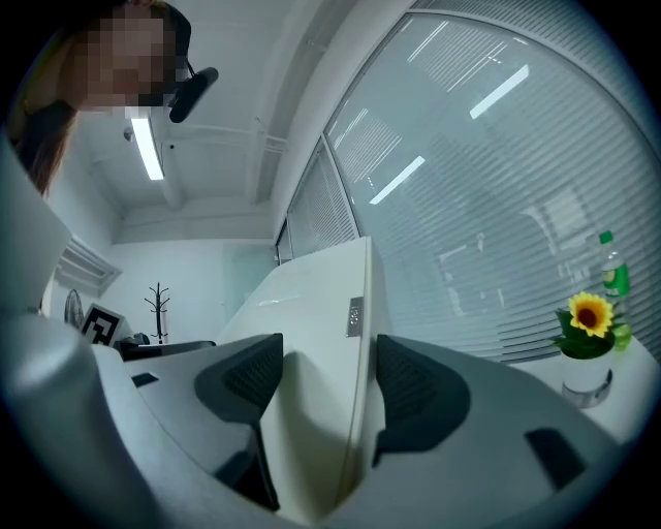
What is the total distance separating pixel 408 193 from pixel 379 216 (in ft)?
0.53

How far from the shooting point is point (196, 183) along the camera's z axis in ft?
6.42

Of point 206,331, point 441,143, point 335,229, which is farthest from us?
point 206,331

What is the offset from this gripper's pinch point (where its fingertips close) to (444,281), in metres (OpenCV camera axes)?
(0.366, 0.013, 0.322)

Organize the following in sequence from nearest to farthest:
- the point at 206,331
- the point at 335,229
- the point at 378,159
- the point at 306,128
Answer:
the point at 378,159 < the point at 335,229 < the point at 306,128 < the point at 206,331

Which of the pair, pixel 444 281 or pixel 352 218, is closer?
pixel 444 281

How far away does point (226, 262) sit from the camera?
2.05 metres

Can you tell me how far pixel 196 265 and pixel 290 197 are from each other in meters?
1.68

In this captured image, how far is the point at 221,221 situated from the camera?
2.33 metres

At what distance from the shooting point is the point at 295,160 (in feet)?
4.88

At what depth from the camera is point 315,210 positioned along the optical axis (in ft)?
3.94

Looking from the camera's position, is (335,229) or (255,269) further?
(255,269)

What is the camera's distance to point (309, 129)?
3.908 feet

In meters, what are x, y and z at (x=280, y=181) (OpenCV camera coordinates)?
(-0.754, -1.180, 2.109)

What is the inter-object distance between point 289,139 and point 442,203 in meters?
2.11

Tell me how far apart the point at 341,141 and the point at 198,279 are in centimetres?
235.7

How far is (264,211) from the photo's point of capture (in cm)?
277.8

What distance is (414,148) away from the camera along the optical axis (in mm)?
464

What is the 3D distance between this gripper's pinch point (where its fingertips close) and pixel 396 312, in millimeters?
583

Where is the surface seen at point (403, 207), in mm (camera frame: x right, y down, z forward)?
(274, -204, 545)

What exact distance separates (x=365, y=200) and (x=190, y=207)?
3078 millimetres

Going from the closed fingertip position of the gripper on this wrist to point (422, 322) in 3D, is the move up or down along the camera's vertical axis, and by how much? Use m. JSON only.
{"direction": "down", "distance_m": 0.170}

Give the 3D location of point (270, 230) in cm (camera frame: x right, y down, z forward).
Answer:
(-109.7, -53.6, 266.5)

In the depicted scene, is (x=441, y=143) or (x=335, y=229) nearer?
(x=441, y=143)

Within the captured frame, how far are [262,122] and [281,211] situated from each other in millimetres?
1182

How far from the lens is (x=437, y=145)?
0.39m

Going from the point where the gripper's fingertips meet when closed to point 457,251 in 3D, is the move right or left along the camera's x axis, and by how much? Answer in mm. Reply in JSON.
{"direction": "right", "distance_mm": 382}
